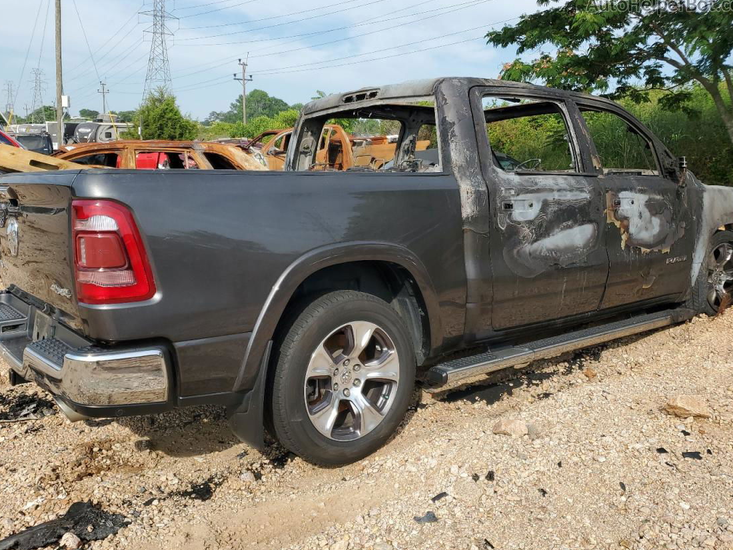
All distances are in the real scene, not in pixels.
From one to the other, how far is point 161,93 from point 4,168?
86.7 feet

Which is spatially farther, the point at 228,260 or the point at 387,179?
the point at 387,179

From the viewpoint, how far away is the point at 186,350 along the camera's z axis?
7.94 feet

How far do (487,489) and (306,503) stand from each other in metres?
0.81

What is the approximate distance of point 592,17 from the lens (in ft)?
27.7

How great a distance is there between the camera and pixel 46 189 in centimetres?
250

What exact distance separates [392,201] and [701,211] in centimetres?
313

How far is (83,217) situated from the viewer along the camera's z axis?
7.50ft

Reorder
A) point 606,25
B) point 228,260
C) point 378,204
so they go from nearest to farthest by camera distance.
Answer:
point 228,260 < point 378,204 < point 606,25

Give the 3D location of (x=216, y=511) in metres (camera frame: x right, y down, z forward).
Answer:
(-0.65, 1.03, 2.66)

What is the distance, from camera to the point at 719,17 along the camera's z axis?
7.70 meters

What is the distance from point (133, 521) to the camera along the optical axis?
2572 millimetres

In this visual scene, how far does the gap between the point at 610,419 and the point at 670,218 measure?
185 centimetres

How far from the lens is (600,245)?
3.89m

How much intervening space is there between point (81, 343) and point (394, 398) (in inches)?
57.5

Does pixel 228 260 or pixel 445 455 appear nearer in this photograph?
pixel 228 260

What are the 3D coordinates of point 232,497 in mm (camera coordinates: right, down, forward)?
(-609, 1011, 2775)

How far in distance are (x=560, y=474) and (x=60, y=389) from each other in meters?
2.19

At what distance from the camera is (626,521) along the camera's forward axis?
2.44 meters

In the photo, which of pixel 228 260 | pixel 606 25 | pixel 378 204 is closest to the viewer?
pixel 228 260

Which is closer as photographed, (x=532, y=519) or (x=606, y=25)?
(x=532, y=519)

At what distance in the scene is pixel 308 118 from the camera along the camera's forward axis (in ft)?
14.6

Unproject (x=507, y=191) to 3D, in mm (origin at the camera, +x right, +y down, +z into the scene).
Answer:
(793, -469, 3397)
